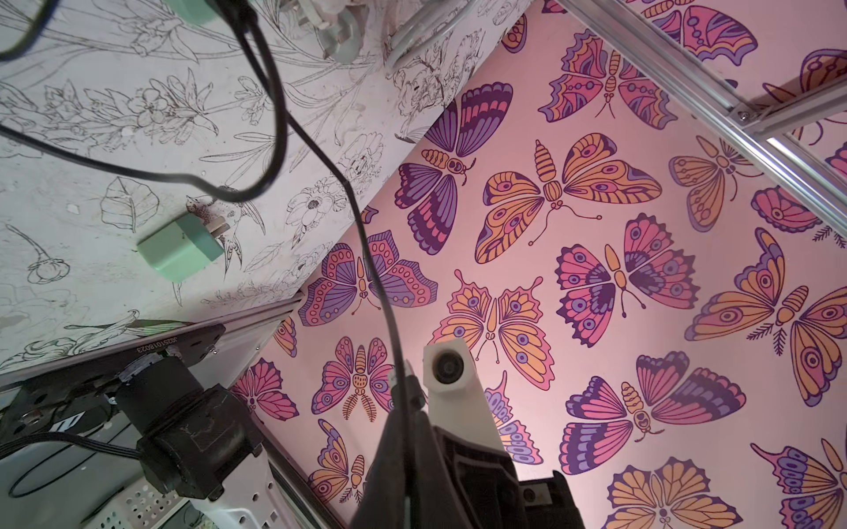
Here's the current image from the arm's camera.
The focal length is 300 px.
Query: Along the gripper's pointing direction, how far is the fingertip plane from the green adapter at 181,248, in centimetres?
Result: 15.0
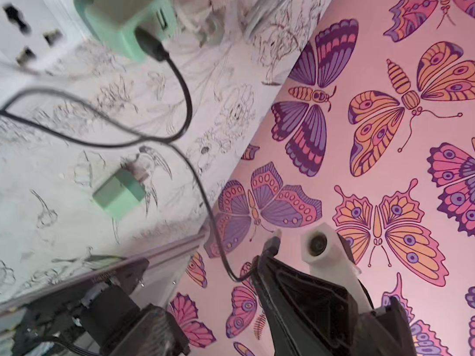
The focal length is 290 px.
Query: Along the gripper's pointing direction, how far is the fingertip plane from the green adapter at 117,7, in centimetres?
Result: 13.0
